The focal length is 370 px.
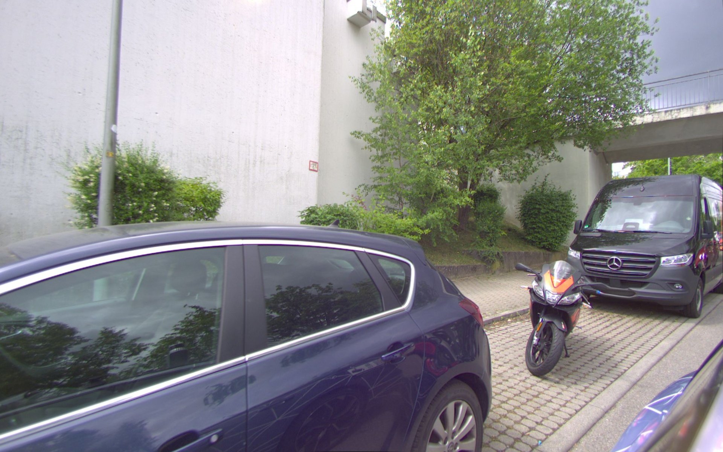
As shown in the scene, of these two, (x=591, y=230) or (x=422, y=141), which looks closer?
(x=591, y=230)

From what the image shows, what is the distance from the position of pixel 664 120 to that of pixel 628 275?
12020 millimetres

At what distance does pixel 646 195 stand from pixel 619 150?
1346cm

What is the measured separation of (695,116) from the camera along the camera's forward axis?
45.8 feet

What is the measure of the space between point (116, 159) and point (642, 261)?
25.5ft

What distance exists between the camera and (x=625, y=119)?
1265 centimetres

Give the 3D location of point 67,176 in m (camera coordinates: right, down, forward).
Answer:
(-3.58, -0.54, 4.62)

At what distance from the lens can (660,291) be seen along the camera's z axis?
5989 millimetres

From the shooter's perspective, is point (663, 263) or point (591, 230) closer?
point (663, 263)

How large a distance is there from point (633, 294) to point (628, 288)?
14 centimetres

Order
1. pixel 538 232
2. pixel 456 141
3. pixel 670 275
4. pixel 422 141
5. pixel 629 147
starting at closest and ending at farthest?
1. pixel 670 275
2. pixel 422 141
3. pixel 456 141
4. pixel 538 232
5. pixel 629 147

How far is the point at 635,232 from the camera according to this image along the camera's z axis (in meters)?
6.62

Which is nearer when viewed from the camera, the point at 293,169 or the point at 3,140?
the point at 3,140

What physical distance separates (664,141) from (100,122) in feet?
63.9

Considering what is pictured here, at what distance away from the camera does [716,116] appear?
1371cm

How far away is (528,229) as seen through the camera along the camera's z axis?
584 inches

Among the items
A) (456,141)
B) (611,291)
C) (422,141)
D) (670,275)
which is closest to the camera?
(670,275)

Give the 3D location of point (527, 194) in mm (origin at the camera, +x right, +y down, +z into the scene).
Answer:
(6936, -1070, 15171)

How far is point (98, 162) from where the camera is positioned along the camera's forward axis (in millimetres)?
4375

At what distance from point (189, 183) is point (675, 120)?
689 inches

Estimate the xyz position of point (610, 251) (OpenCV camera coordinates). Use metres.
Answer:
(4.46, 0.50, 6.58)

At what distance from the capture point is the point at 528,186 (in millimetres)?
17786

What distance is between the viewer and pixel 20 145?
4862mm
